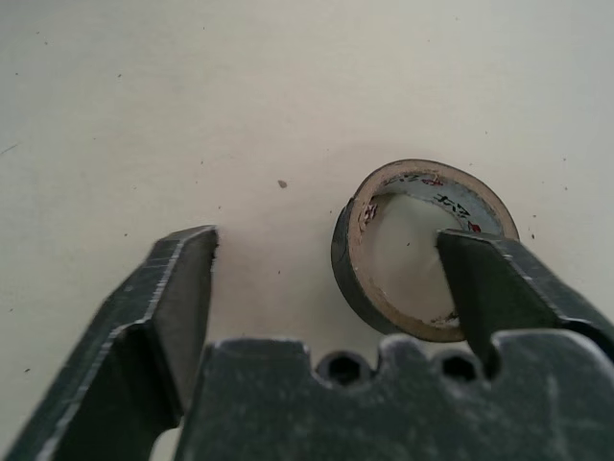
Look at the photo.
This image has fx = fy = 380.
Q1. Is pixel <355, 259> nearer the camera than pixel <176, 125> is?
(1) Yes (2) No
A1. (1) Yes

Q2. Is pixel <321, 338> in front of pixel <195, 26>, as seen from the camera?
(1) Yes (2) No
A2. (1) Yes

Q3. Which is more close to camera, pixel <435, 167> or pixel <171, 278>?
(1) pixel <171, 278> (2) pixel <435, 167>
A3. (1) pixel <171, 278>

